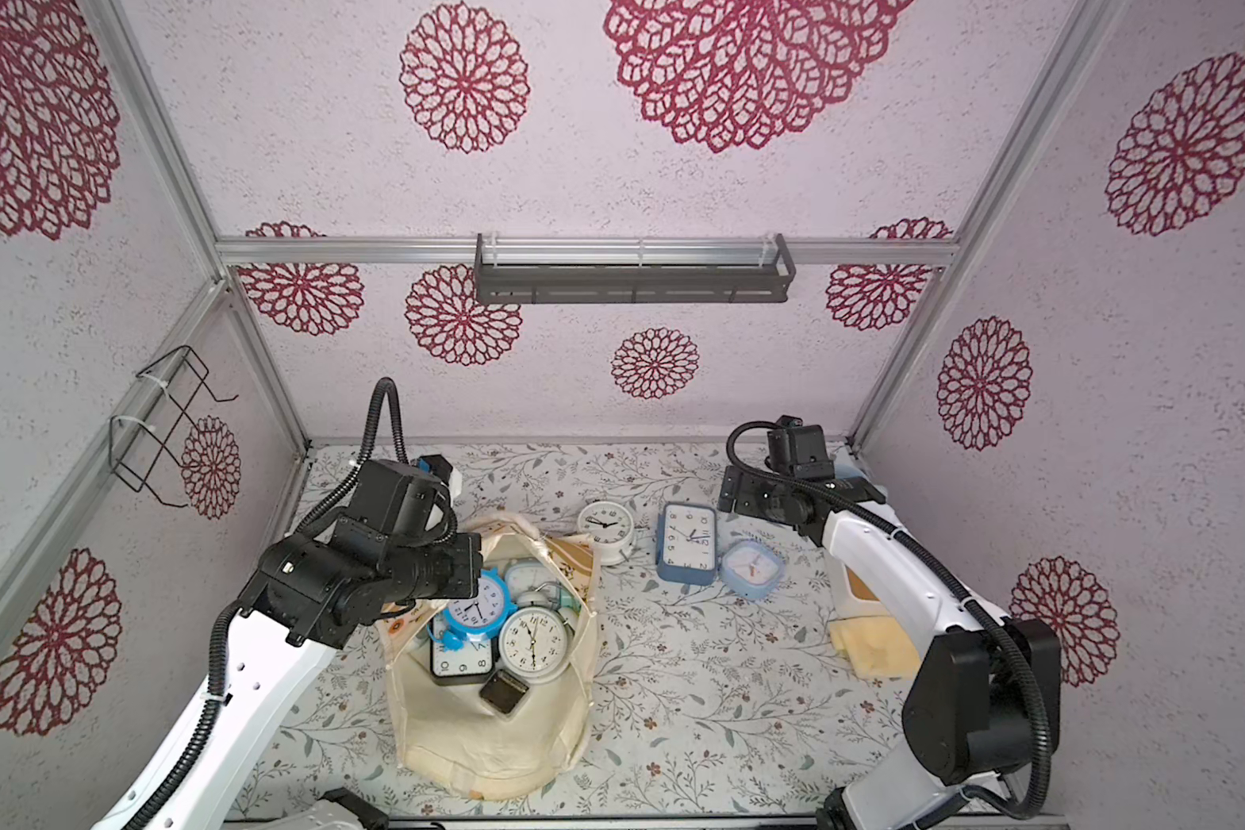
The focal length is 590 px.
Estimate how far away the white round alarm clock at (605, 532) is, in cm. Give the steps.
Endpoints: (605, 501), (605, 563)
Physical span ≈ 11.4 cm
Span in pixels = 563 - 501 = 62 px
Distance = focal length · physical span / span in pixels = 590 · 11.4 / 62 = 108.5 cm
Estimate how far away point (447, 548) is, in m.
0.592
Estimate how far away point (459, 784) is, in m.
0.733
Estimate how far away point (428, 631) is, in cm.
88.9
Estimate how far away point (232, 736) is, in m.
0.395
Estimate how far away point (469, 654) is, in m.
0.895
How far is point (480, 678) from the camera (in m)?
0.887
